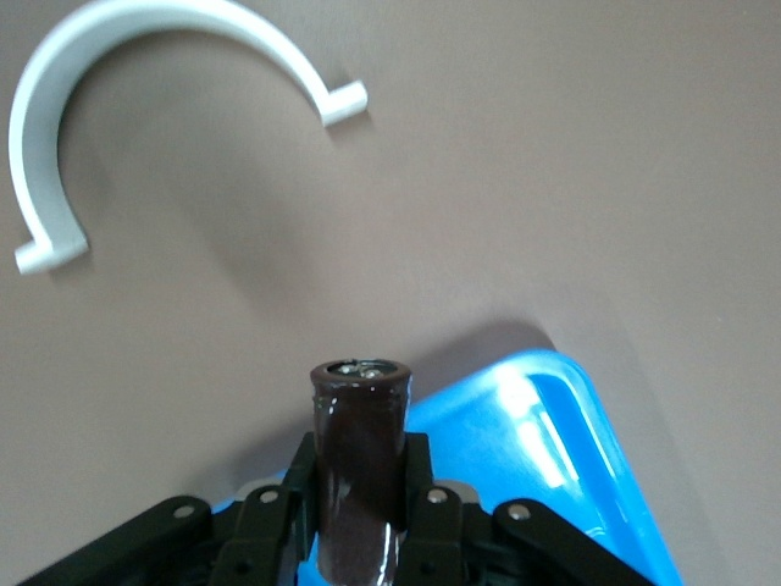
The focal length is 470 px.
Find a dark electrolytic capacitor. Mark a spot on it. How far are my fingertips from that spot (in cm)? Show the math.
Where the fingertips would meet: at (364, 477), depth ~ 16.4 cm
Dark electrolytic capacitor: at (361, 396), depth ~ 13.3 cm
Forward = object depth - fingertip depth = 13.3 - 16.4 = -3.1 cm
Right of the fingertips ~ 0.1 cm
Down from the fingertips ~ -3.5 cm
Total distance = sqrt(forward**2 + right**2 + down**2) = sqrt((-3.1)**2 + 0.1**2 + (-3.5)**2) = 4.7 cm
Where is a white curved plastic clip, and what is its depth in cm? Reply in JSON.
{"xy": [101, 25], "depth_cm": 22.4}
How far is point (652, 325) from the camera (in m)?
0.30
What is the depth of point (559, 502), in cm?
31.9
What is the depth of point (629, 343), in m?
0.30
